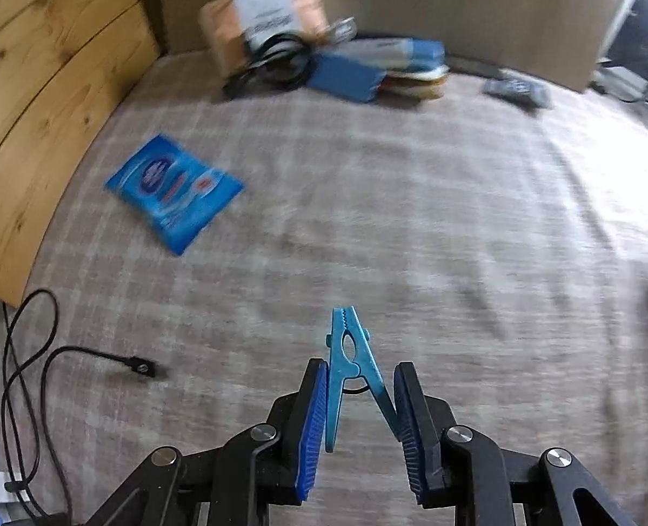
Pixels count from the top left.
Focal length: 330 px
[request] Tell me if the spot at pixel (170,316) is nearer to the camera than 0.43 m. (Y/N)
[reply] Y
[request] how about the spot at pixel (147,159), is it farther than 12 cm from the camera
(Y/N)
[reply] Y
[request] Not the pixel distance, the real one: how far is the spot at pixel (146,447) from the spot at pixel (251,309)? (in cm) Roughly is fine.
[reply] 11 cm
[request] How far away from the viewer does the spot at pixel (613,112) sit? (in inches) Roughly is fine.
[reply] 13 in
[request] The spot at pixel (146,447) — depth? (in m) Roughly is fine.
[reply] 0.16 m
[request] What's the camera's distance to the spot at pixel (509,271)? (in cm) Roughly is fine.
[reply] 21 cm
